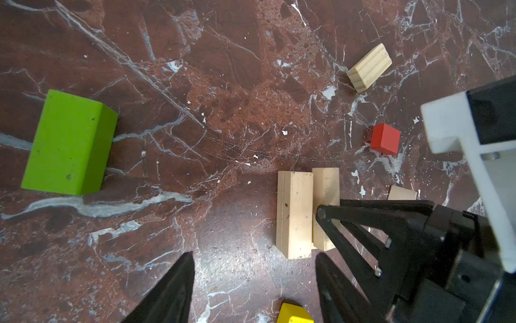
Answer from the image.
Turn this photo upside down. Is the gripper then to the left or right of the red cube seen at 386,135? right
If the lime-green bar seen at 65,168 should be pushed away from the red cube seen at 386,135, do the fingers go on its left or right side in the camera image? right
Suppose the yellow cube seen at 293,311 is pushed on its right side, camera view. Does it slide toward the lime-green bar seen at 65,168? yes
